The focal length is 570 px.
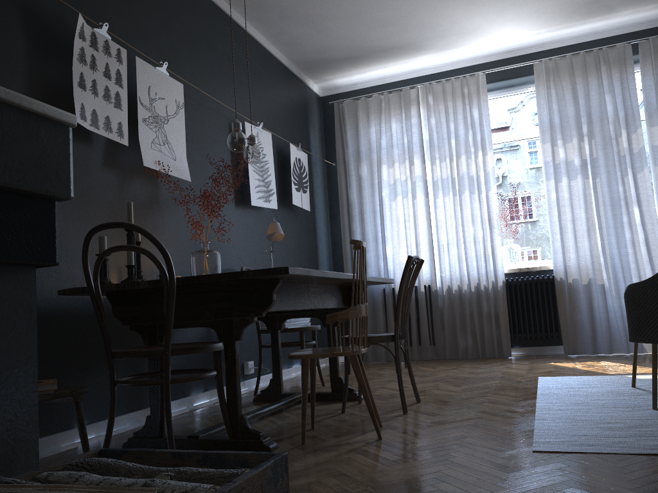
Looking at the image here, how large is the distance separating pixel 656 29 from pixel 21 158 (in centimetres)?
585

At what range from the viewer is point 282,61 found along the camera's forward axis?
545 centimetres

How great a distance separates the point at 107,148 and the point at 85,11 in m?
0.73

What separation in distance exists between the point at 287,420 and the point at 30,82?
2056mm

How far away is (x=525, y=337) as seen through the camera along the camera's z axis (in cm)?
536

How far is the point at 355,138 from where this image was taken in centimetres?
602

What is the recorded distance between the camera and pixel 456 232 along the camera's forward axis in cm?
556

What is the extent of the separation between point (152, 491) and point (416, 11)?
4.83 meters

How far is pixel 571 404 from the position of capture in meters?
2.83

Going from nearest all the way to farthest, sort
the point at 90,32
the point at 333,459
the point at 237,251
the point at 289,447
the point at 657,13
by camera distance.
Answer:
1. the point at 333,459
2. the point at 289,447
3. the point at 90,32
4. the point at 237,251
5. the point at 657,13

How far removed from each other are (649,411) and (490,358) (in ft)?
9.33

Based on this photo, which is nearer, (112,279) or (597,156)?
(112,279)

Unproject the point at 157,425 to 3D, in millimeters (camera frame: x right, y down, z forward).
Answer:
(-752, 743, 2494)

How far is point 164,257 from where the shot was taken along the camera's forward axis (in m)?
2.04

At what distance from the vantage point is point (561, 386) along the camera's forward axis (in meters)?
3.41

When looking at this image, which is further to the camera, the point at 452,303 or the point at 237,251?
the point at 452,303

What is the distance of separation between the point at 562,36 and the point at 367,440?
4.67m

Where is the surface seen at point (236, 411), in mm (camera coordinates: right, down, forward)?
(-382, 645, 2361)

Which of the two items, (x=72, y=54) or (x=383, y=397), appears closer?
(x=72, y=54)

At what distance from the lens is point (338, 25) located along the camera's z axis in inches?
194

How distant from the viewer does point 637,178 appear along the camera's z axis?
197 inches

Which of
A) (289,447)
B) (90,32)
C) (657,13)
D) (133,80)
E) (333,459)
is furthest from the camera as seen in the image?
(657,13)

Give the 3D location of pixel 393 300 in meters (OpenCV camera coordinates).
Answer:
(0.66, 0.46, 5.78)
